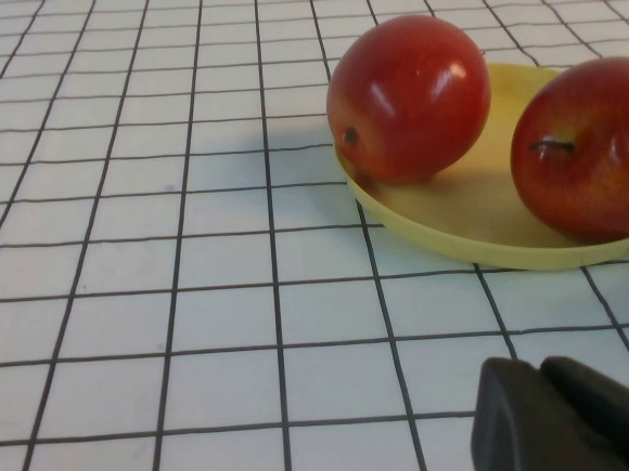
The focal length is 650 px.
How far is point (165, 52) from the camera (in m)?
0.508
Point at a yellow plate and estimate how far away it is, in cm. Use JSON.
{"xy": [456, 211], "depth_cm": 33.9}
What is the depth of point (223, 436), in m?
0.249
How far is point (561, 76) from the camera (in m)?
0.291
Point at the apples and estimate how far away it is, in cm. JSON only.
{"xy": [409, 95], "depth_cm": 30.7}
